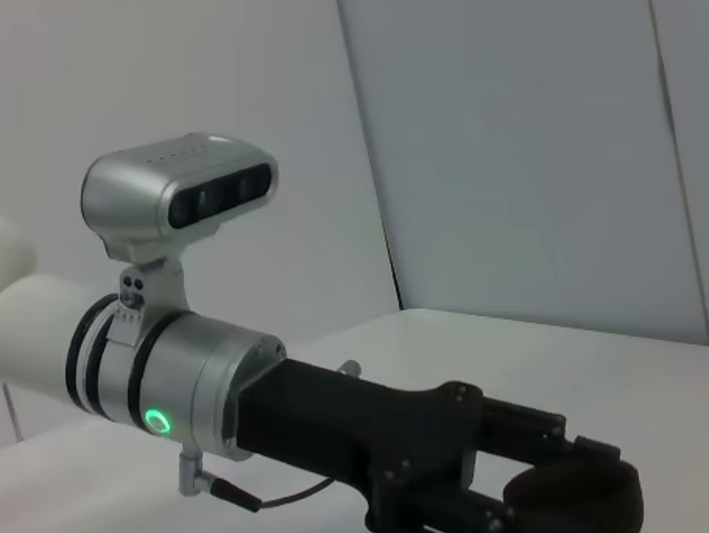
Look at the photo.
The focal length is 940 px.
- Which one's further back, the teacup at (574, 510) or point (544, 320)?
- Point (544, 320).
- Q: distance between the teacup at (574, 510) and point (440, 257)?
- 61.2 cm.
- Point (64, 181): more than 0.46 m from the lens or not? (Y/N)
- Y.
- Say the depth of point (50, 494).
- 67.0 cm.
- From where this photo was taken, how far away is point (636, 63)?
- 66.7 cm.
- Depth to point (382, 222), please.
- 100.5 cm.
